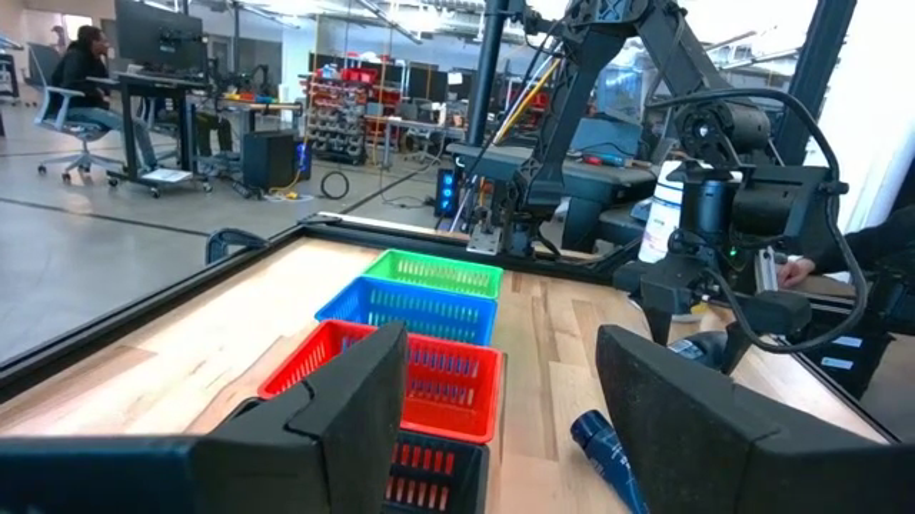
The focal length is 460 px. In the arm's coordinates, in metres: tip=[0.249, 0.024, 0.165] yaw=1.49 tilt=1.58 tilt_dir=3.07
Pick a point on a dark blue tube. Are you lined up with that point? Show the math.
Dark blue tube: at (595, 437)
Going straight down, the gripper lands: below the picture
Offset right in the picture ≈ 0.106 m
Offset up in the picture ≈ 0.172 m
Picture right, in the arm's axes = (cos(yaw), sin(yaw)) = (cos(1.49), sin(1.49)) = (0.081, 0.997)
Picture up, in the arm's axes = (-sin(yaw), cos(yaw)) = (-0.997, 0.081)
Move = offset right × picture right + offset up × picture up = 0.106 × (0.081, 0.997) + 0.172 × (-0.997, 0.081) = (-0.163, 0.120) m
Target = tip + move = (0.249, 0.024) + (-0.163, 0.120) = (0.086, 0.144) m
Distance to move = √((-0.163)² + 0.120²) = 0.202 m
Lined up (within 0.02 m)? 0.202 ≥ 0.02, so no
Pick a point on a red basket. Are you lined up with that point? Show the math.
Red basket: at (452, 369)
Going straight down, the gripper lands: below the picture
Offset right in the picture ≈ 0.001 m
Offset up in the picture ≈ 0.221 m
Picture right, in the arm's axes = (cos(yaw), sin(yaw)) = (cos(1.49), sin(1.49)) = (0.081, 0.997)
Picture up, in the arm's axes = (-sin(yaw), cos(yaw)) = (-0.997, 0.081)
Move = offset right × picture right + offset up × picture up = 0.001 × (0.081, 0.997) + 0.221 × (-0.997, 0.081) = (-0.220, 0.019) m
Target = tip + move = (0.249, 0.024) + (-0.220, 0.019) = (0.029, 0.043) m
Distance to move = √((-0.220)² + 0.019²) = 0.221 m
Lined up (within 0.02 m)? 0.221 ≥ 0.02, so no
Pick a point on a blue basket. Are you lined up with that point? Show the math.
Blue basket: at (443, 314)
Going straight down, the gripper lands: below the picture
Offset right in the picture ≈ -0.010 m
Offset up in the picture ≈ 0.287 m
Picture right, in the arm's axes = (cos(yaw), sin(yaw)) = (cos(1.49), sin(1.49)) = (0.081, 0.997)
Picture up, in the arm's axes = (-sin(yaw), cos(yaw)) = (-0.997, 0.081)
Move = offset right × picture right + offset up × picture up = -0.010 × (0.081, 0.997) + 0.287 × (-0.997, 0.081) = (-0.287, 0.013) m
Target = tip + move = (0.249, 0.024) + (-0.287, 0.013) = (-0.038, 0.037) m
Distance to move = √((-0.287)² + 0.013²) = 0.287 m
Lined up (within 0.02 m)? 0.287 ≥ 0.02, so no
